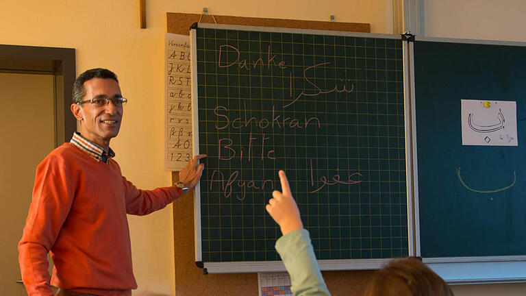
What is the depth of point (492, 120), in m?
3.217
